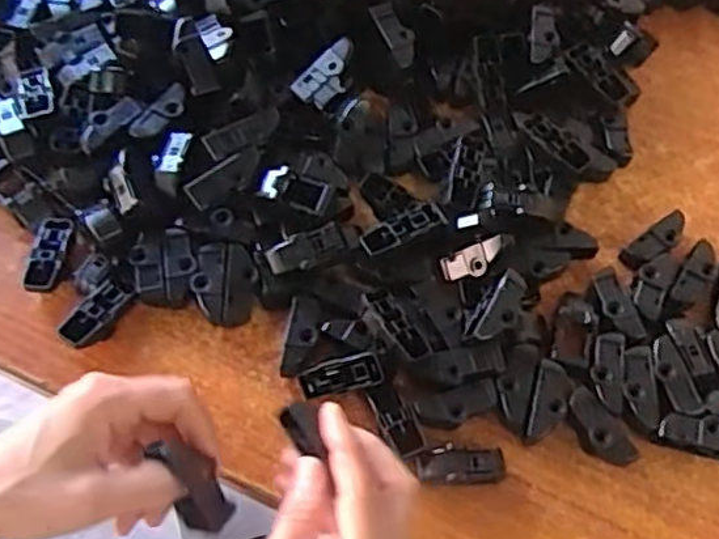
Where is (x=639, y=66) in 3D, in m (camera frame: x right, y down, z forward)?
(0.195, -0.142, 0.550)

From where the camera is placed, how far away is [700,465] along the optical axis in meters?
0.432

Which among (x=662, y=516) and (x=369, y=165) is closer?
(x=662, y=516)

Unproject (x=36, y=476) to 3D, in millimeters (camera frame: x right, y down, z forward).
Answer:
(-134, 86, 335)

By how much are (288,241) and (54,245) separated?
0.444 ft

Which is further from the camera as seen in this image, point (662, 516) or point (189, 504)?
point (662, 516)

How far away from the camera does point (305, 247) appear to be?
44.4 centimetres

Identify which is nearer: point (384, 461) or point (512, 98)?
point (384, 461)

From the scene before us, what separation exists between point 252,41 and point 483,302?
22.5cm

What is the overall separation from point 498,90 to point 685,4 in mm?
169

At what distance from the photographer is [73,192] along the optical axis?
472mm

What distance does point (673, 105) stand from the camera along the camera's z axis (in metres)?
0.536

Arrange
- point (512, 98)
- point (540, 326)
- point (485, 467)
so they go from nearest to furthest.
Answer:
1. point (485, 467)
2. point (540, 326)
3. point (512, 98)

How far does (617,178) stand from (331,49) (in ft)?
0.657

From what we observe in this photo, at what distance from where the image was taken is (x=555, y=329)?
0.456 metres

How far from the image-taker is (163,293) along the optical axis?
1.486 feet

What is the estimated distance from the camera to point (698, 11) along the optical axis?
0.565 meters

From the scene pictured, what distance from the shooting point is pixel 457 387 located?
42.9cm

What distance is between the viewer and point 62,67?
1.629 ft

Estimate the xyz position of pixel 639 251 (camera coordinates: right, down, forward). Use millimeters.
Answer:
(166, -10, 470)

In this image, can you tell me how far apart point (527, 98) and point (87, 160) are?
0.272 meters

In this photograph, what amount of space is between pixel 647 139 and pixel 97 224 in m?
0.349

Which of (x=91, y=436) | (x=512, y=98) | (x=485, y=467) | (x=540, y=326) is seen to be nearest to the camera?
(x=91, y=436)
